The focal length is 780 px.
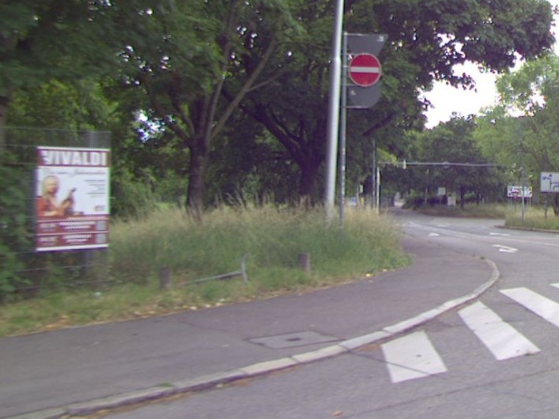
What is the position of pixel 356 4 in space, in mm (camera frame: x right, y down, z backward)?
(2190, -5559, -21949)

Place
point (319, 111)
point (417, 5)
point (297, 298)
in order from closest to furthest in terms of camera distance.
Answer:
point (297, 298) → point (417, 5) → point (319, 111)

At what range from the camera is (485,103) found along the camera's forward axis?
64.7 meters

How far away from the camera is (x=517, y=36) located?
20.4m

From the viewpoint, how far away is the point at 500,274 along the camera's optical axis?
1362cm

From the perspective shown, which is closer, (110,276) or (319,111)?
(110,276)

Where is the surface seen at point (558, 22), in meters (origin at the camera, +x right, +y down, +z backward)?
(7.90, -5.13, -21.16)

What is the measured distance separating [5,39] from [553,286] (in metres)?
8.18

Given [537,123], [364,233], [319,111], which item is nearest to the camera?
[364,233]

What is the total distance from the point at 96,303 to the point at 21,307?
0.73 meters

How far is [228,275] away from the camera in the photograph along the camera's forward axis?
1116cm

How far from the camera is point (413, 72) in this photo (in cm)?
2186

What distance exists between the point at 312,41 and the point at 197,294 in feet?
44.6

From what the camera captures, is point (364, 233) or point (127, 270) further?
point (364, 233)

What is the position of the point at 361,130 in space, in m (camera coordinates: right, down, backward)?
(2.64, -2.43, -25.15)

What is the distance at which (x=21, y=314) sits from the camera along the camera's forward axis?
8701 mm

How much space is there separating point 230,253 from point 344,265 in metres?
2.05

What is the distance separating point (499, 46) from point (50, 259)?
13.5 meters

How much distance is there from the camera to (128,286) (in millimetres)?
10587

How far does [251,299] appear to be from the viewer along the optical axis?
10119 mm

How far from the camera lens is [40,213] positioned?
10.1 metres

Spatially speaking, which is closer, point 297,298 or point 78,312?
point 78,312

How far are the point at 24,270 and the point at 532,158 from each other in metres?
63.9
